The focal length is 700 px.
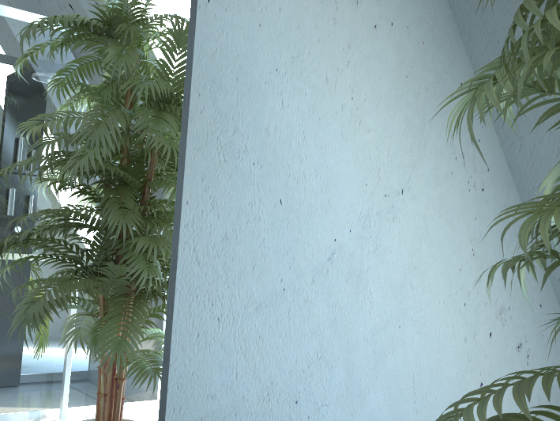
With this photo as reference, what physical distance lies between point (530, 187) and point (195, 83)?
1320 mm

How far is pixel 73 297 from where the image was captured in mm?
1485

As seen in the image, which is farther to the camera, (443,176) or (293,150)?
(443,176)

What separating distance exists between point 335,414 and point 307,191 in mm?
611

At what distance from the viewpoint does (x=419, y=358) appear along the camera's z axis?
83.6 inches

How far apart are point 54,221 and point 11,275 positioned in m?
0.14

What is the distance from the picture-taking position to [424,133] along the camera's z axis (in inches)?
84.7

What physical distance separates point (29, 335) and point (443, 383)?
4.27ft

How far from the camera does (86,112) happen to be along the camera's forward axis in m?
1.50

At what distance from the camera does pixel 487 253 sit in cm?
234

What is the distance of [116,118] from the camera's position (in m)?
1.55

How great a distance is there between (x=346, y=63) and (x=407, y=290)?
2.27ft

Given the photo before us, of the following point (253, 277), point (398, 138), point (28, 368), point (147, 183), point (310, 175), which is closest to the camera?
point (28, 368)

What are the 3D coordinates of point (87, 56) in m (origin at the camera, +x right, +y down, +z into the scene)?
(-0.41, -0.33, 1.51)

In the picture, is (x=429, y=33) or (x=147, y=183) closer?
(x=147, y=183)

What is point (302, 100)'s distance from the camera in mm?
1853

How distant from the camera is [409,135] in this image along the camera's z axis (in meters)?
2.11

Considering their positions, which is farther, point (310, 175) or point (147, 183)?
point (310, 175)

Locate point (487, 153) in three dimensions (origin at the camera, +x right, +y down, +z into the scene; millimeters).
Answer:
(700, -193, 2345)

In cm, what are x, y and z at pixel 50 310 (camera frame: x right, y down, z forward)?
(-47, 21, 146)

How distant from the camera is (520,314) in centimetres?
245

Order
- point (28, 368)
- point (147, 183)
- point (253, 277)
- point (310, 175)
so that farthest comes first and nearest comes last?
1. point (310, 175)
2. point (253, 277)
3. point (147, 183)
4. point (28, 368)

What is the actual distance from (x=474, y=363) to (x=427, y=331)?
0.26 m
